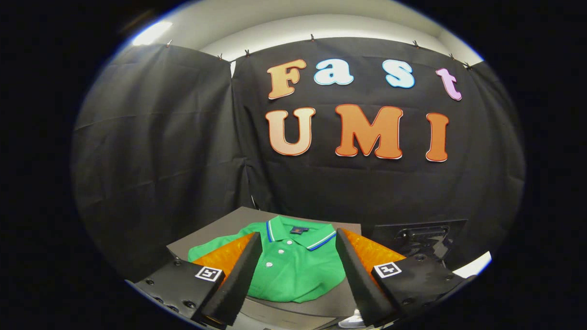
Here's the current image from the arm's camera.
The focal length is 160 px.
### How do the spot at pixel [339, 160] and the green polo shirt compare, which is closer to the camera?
the green polo shirt

